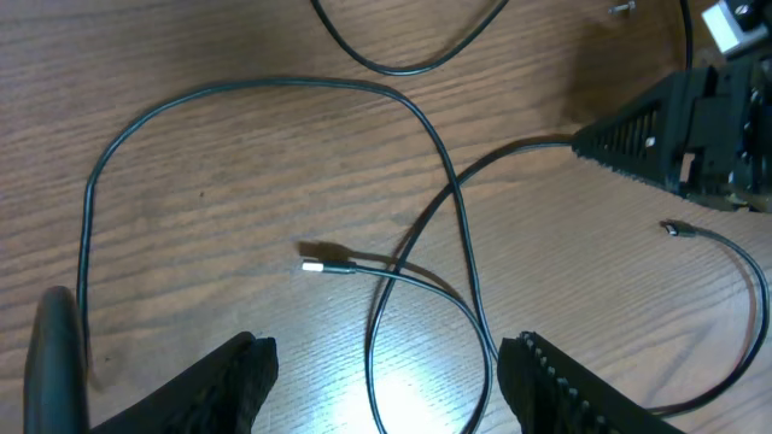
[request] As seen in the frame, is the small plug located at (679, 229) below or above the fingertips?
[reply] above
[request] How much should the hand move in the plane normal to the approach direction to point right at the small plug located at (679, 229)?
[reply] 250 mm to the right / 84 mm down
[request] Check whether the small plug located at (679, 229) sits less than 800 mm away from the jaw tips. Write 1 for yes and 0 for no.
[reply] 1
